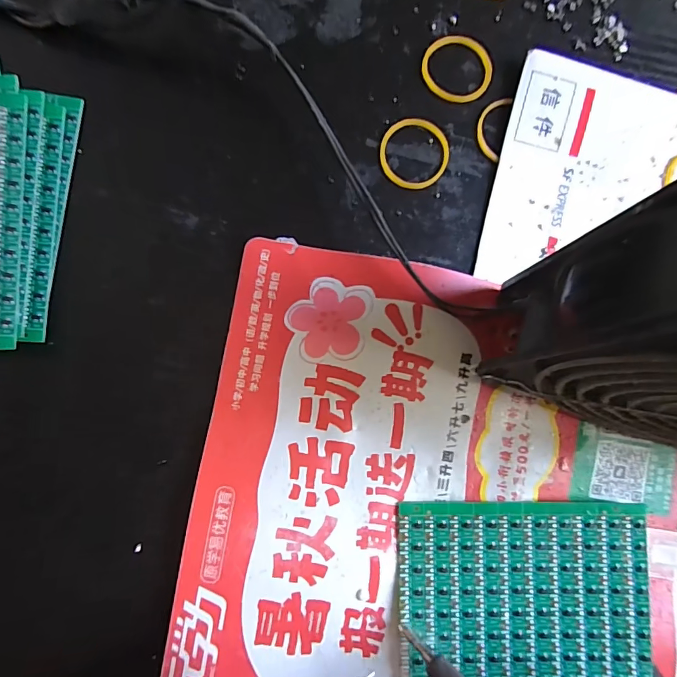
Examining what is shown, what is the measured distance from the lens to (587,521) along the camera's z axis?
0.575 feet

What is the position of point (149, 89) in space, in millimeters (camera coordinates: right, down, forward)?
(-79, -103, 184)

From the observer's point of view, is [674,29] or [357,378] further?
[674,29]

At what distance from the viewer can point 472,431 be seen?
0.179 m

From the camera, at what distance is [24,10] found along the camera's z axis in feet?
0.573

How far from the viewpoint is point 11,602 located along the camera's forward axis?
14.9 centimetres

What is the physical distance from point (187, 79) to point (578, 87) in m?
0.168

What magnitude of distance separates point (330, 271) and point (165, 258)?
0.221 ft

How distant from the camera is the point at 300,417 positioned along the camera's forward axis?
0.173 metres

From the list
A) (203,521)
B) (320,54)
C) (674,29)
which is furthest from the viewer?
(674,29)

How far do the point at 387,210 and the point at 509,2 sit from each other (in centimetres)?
11.2

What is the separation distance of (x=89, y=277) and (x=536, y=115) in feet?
0.657

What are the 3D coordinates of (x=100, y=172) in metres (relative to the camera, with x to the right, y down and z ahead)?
(-0.096, -0.066, 0.176)

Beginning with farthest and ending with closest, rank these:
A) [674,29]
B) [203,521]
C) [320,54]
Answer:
1. [674,29]
2. [320,54]
3. [203,521]

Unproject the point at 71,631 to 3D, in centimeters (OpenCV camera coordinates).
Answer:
(-10.0, 11.0, 15.2)

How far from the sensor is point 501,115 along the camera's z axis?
0.654ft

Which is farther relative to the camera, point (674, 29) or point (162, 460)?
point (674, 29)

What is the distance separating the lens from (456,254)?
192 mm

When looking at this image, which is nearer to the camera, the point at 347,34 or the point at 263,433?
the point at 263,433

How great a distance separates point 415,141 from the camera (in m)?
0.195

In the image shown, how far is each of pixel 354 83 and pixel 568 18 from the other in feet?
0.342

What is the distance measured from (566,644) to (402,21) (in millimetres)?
269

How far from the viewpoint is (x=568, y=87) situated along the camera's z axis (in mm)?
199
